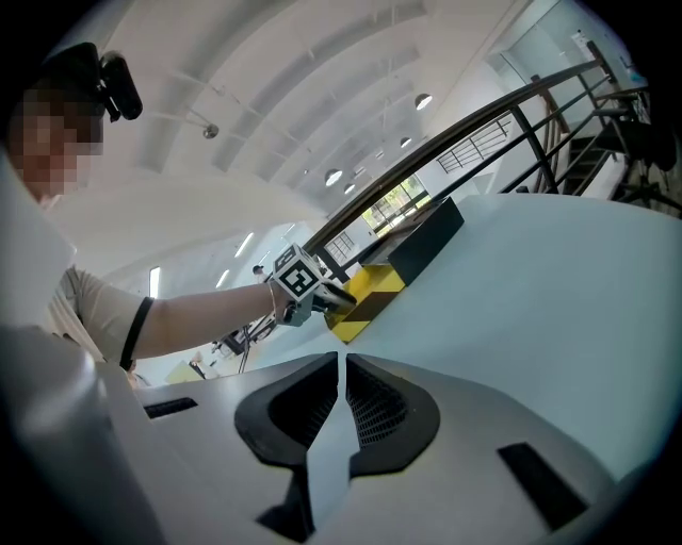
the spot at <212, 214> depth (from camera) (centimeters):
214
the spot at <415, 184> camera range (centimeters):
582
measured depth of the spot at <386, 143> (centimeters):
492
the spot at <231, 220> z-depth (centimeters):
247
camera depth of the spot at <211, 178> (centimeters):
228
